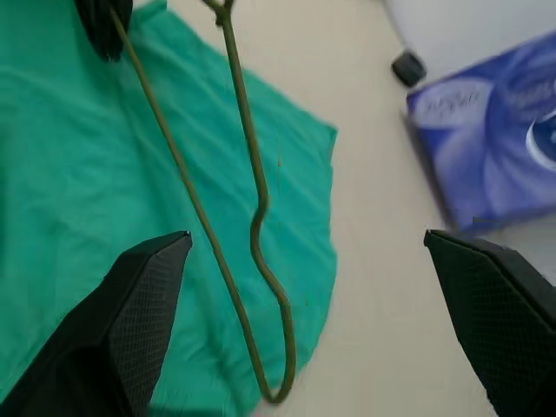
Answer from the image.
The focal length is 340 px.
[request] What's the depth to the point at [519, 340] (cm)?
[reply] About 6.4 cm from the camera.
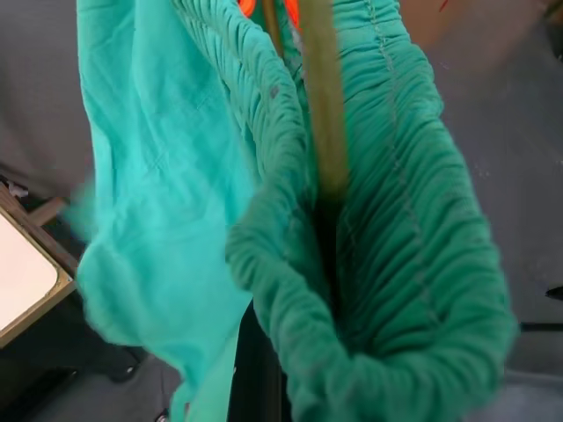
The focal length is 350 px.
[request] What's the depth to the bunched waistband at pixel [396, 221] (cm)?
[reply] About 7.0 cm from the camera.
